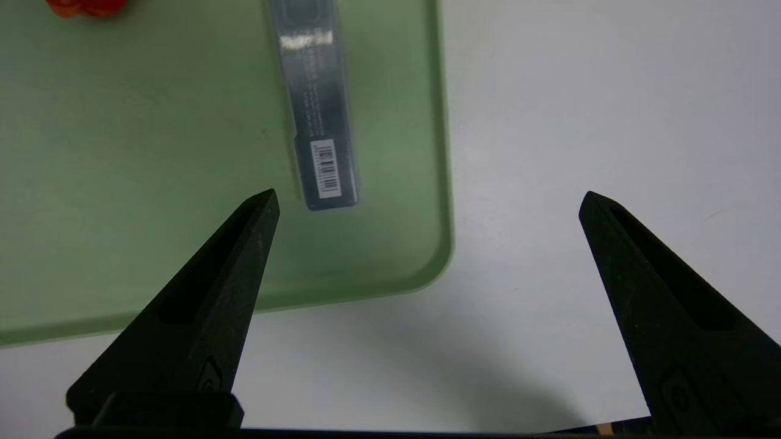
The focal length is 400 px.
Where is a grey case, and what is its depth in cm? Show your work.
Location: (318, 122)
Edges: (290, 106), (346, 99)
Span in pixels = √((346 - 290)² + (106 - 99)²) = 56 px
True span ≈ 3.1 cm
Distance from the camera = focal length · true span / span in pixels = 400 · 3.1 / 56 = 22.1 cm
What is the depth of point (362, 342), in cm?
29.7
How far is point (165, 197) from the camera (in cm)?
24.5
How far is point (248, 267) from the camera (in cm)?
9.6
